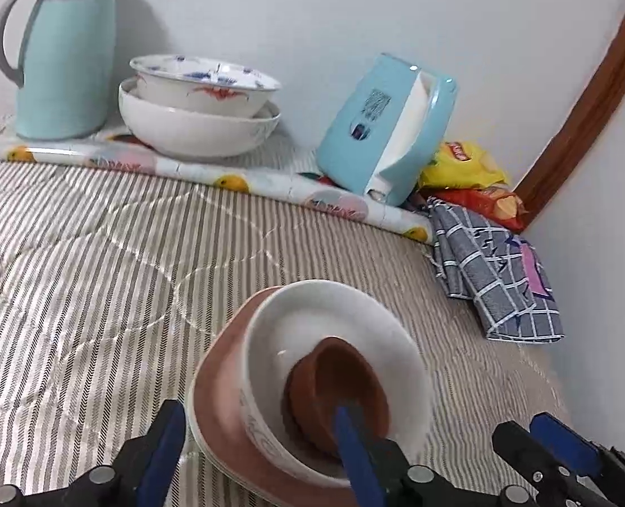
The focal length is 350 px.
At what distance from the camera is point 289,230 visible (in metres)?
0.36

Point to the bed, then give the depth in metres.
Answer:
(14, 323), 0.173 metres

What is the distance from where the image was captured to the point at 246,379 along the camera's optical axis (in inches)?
5.74

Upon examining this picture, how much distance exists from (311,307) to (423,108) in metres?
0.28

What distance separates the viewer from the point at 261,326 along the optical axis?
17.2cm

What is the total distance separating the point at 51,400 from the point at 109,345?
0.06 metres

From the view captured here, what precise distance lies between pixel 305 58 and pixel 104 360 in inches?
18.51

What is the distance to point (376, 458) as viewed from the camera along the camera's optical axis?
0.08 metres

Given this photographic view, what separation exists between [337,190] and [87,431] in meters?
0.35

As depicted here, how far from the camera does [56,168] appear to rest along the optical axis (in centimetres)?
29.1

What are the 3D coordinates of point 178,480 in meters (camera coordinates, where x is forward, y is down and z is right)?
(0.158, 0.131, -0.076)

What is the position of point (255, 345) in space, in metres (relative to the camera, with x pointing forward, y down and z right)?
(0.164, 0.045, -0.028)

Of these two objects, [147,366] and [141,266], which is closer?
[147,366]

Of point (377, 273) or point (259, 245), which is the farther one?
point (377, 273)

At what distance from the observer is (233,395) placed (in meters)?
0.17

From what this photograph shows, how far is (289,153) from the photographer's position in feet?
1.62

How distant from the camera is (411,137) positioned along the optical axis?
36.7cm

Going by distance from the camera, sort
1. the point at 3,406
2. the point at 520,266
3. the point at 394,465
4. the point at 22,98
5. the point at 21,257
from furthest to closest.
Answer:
the point at 520,266
the point at 22,98
the point at 21,257
the point at 3,406
the point at 394,465
